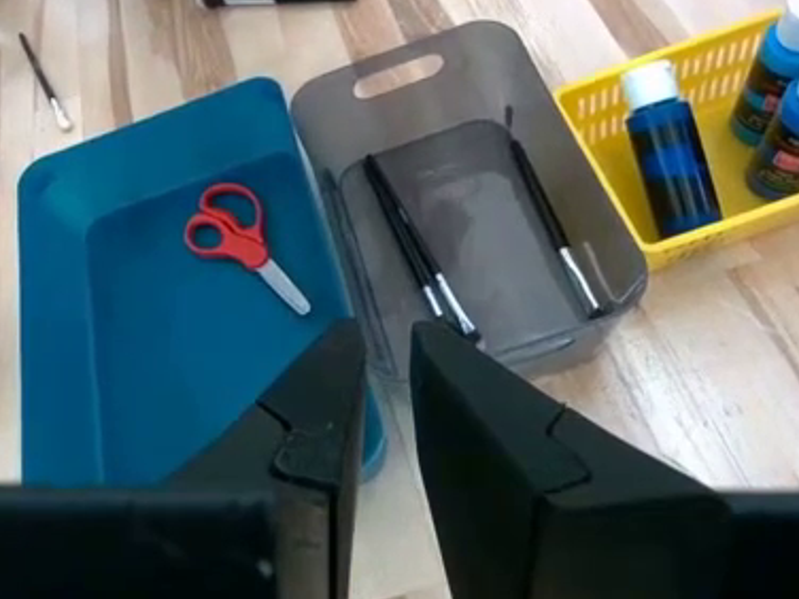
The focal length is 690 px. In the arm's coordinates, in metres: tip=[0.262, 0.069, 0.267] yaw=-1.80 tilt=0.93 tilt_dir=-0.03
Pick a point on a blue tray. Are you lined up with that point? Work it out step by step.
Blue tray: at (160, 332)
Spot straight below the gripper: (486, 553)
Gap right in the picture ≈ -0.193 m
Gap up in the picture ≈ 0.136 m
Picture right, in the arm's axes = (cos(yaw), sin(yaw)) = (cos(-1.80), sin(-1.80)) = (-0.227, -0.974)
Picture up, in the arm's axes = (-sin(yaw), cos(yaw)) = (0.974, -0.227)
Move = gap right × picture right + gap up × picture up = -0.193 × (-0.227, -0.974) + 0.136 × (0.974, -0.227) = (0.176, 0.157) m
Target = tip + move = (0.262, 0.069) + (0.176, 0.157) = (0.438, 0.226) m
Length of the move = √(0.176² + 0.157²) = 0.236 m
Lined up (within 0.02 m)? 0.236 ≥ 0.02, so no
